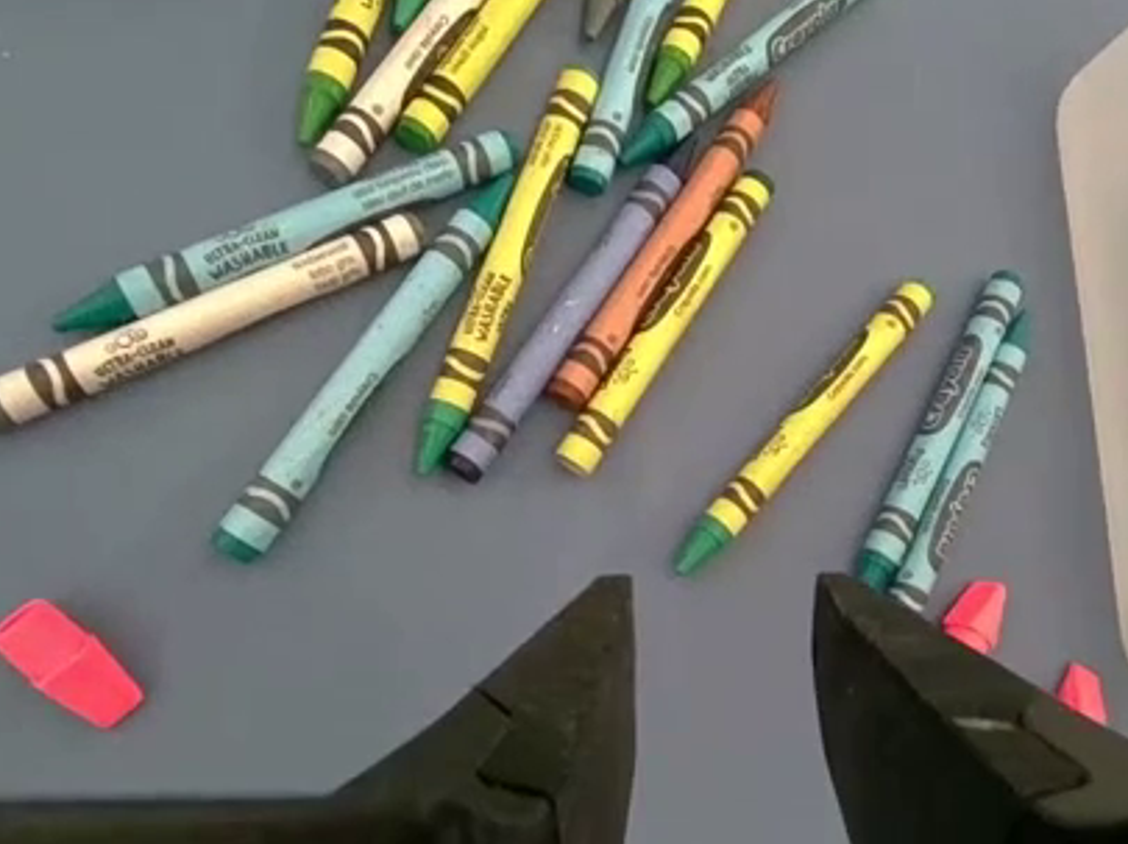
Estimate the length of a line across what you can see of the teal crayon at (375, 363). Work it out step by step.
Physical size ≈ 9.2 cm
Edge pixels: (230, 556), (514, 180)
Apparent size = √((514 − 230)² + (556 − 180)²) = 471 px
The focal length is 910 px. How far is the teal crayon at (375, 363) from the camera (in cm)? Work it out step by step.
Distance from the camera = focal length × physical size / apparent size = 910 × 9.2 / 471 = 17.8 cm
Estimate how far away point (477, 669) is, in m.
0.180
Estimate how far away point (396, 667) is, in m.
0.175
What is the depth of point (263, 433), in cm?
17.1
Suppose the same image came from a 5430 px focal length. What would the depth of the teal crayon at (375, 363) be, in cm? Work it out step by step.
Distance from the camera = focal length × physical size / apparent size = 5430 × 9.2 / 471 = 106.1 cm
